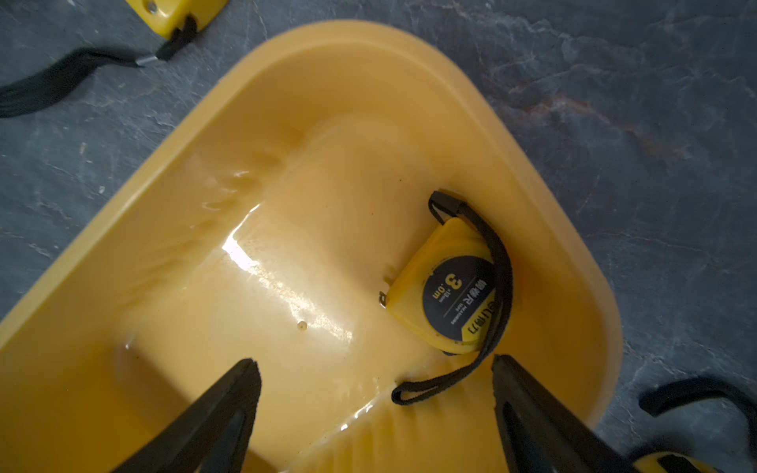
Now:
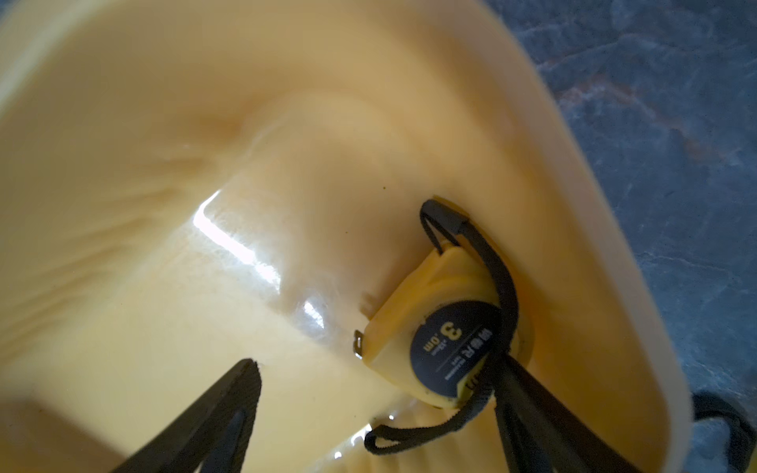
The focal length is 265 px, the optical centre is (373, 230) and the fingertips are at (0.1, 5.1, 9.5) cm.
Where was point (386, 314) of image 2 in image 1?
[402, 275]
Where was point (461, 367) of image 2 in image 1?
[463, 313]
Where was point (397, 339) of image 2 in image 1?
[411, 289]
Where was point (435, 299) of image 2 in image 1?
[439, 255]
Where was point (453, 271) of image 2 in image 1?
[453, 235]
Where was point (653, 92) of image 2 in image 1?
[605, 104]
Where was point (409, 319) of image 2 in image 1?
[420, 272]
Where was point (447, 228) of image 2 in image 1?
[449, 208]
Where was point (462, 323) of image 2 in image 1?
[462, 274]
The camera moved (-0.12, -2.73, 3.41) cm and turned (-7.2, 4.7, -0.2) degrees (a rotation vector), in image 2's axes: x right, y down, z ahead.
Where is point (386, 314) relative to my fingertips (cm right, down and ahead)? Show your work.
In image 1: (402, 275)
Lens distortion: small
With the camera's turn undone = (402, 275) rotated by (7.2, -4.7, 0.2) degrees = (380, 241)
Shift in y = 241 - 314 = -73 px
Pixels from centre = 241 - 230 = 11 px
Depth = (focal length * move down - pixels from centre * move ahead) / shift = (265 * (-2.73) - 11 * 3.41) / (-73) = (-723.45 - 37.51) / (-73) = -760.96 / (-73) = 10.4 cm
Right of the camera ~ 0.5 cm
Down from the camera ~ 3.1 cm
Offset = (right, down, depth) - fingertips = (0.5, 3.1, 10.4) - (0.1, 5.1, 9.5) = (0.4, -2.0, 0.9) cm
Would the fingertips close on that exact spot? no
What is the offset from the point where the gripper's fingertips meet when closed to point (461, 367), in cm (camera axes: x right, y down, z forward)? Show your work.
In image 1: (463, 313)
Lens distortion: small
With the camera's turn undone = (463, 313) rotated by (7.2, -4.7, 0.2) degrees = (437, 276)
Shift in y = 276 - 367 = -91 px
Pixels from centre = 276 - 230 = 46 px
Depth = (focal length * move down - pixels from centre * move ahead) / shift = (265 * (-2.73) - 46 * 3.41) / (-91) = (-723.45 - 156.86) / (-91) = -880.31 / (-91) = 9.7 cm
Right of the camera ~ 3.2 cm
Down from the camera ~ 4.7 cm
Offset = (right, down, depth) - fingertips = (3.2, 4.7, 9.7) - (0.1, 5.1, 9.5) = (3.1, -0.4, 0.2) cm
Would the fingertips close on that exact spot? maybe
